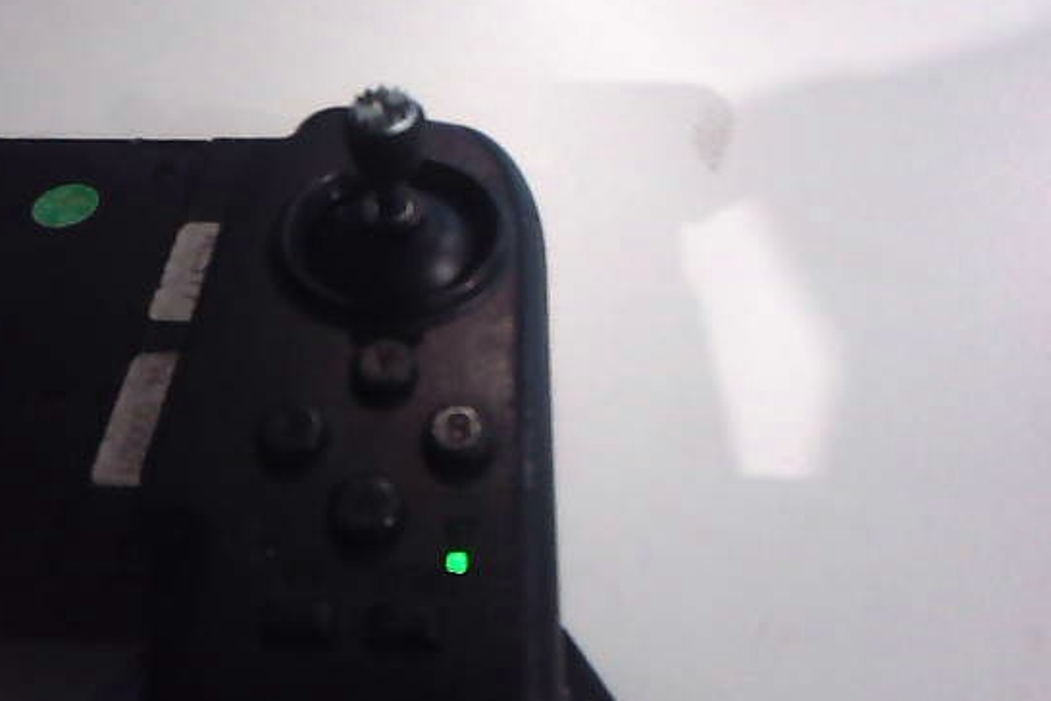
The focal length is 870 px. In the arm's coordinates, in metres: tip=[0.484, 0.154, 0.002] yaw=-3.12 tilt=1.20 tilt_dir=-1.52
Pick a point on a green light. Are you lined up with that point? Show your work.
Green light: at (453, 563)
Spot straight below the gripper: (364, 636)
Offset right in the image: about 0.011 m
Offset up in the image: about 0.004 m
Image right, in the arm's axes = (cos(yaw), sin(yaw)) = (cos(-3.12), sin(-3.12)) = (-1.000, -0.022)
Image up, in the arm's axes = (-sin(yaw), cos(yaw)) = (0.022, -1.000)
Move = offset right * image right + offset up * image up = 0.011 * (-1.000, -0.022) + 0.004 * (0.022, -1.000) = (-0.011, -0.004) m
Goal = tip + move = (0.484, 0.154) + (-0.011, -0.004) = (0.473, 0.150) m
Length of the move = sqrt((-0.011)^2 + (-0.004)^2) = 0.012 m
Lined up (within 0.02 m)? 0.012 < 0.02, so yes
